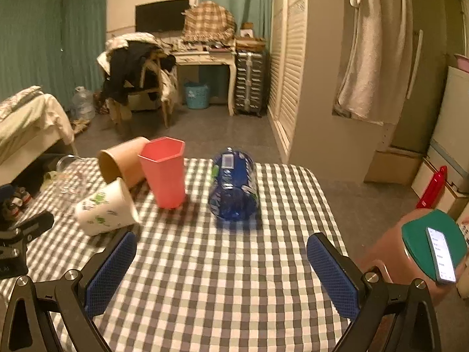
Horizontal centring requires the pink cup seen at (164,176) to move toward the right.
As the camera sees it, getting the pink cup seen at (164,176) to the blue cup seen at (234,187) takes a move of 3.6 in to the right, 0.6 in down and 0.5 in back.
